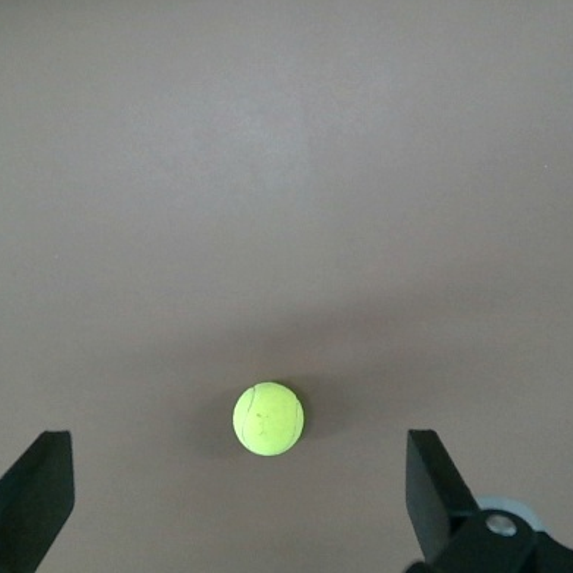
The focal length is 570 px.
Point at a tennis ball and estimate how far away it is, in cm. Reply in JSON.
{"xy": [267, 412], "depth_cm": 50.8}
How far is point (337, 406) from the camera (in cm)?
56.3
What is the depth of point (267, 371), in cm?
56.4
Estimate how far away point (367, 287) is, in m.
0.557
